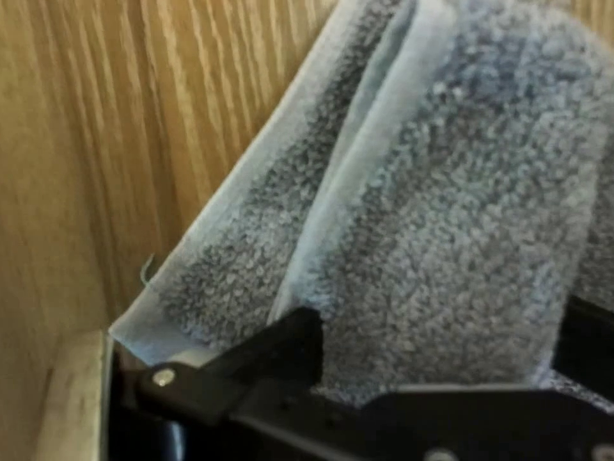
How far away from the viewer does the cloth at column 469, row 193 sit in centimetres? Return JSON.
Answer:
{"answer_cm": 12.4}
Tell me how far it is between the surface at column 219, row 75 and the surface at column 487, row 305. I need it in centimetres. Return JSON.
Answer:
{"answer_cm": 9.9}
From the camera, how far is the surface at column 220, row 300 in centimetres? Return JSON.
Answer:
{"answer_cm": 13.9}
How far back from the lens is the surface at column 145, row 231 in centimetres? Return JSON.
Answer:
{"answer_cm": 14.1}
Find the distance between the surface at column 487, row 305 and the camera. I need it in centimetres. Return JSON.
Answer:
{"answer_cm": 12.7}
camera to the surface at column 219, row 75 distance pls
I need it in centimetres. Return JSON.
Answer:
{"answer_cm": 13.4}
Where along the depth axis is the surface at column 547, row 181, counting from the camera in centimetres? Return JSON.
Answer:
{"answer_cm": 11.9}
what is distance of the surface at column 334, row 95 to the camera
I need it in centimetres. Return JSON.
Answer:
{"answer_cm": 12.8}
